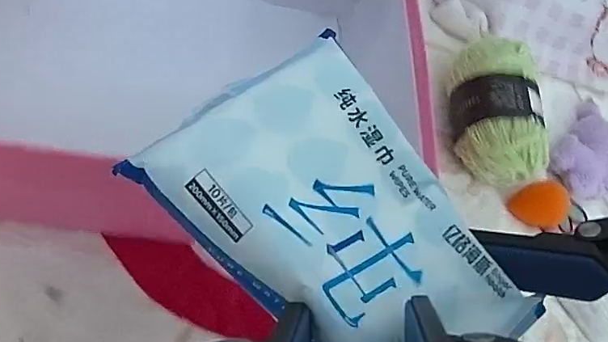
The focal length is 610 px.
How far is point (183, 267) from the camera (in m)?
0.354
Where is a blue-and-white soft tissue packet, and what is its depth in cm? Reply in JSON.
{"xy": [293, 177], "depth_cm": 16.6}
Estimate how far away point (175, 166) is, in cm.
15.8
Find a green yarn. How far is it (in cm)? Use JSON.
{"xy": [504, 152], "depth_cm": 44.1}
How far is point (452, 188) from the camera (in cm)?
47.7
